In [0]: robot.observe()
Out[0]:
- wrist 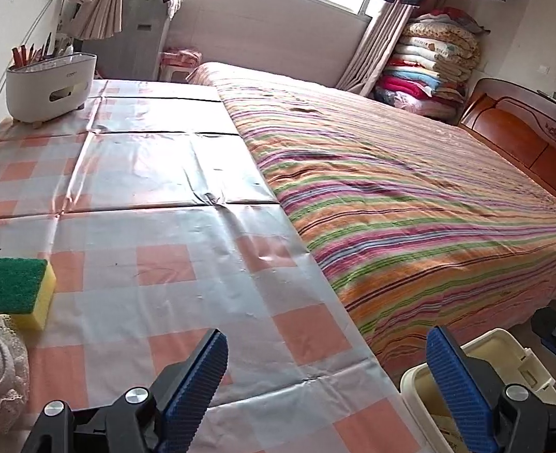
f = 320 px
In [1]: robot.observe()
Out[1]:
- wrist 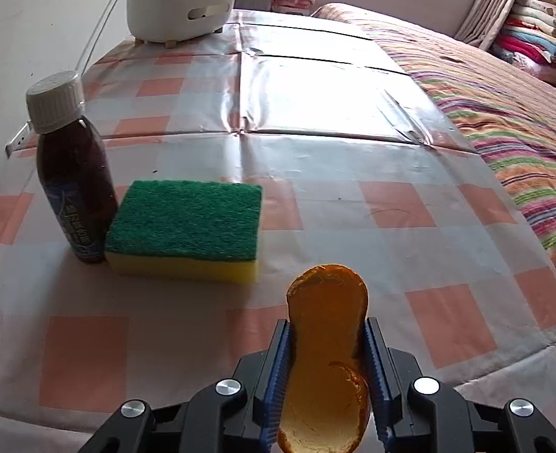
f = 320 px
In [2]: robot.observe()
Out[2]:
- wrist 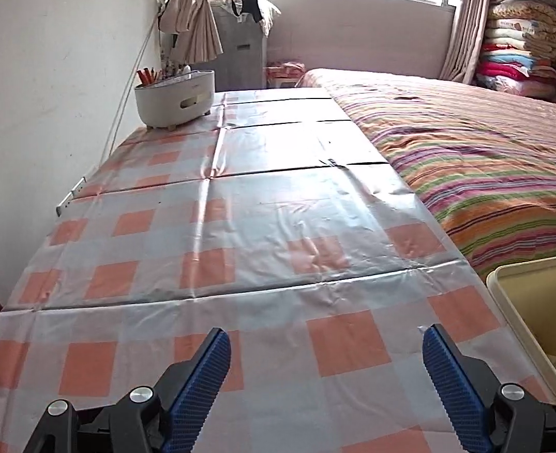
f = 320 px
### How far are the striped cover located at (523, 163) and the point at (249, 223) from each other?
Close to 56.7 centimetres.

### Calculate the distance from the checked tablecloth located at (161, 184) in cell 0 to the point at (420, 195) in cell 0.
approx 48.2 centimetres

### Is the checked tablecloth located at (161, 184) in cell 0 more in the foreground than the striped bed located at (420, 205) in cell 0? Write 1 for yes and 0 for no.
1

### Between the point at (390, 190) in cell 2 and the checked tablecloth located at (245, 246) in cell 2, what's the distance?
I get 22.8 centimetres.

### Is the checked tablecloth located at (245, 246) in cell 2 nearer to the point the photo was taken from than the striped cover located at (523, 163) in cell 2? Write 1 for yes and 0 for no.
1

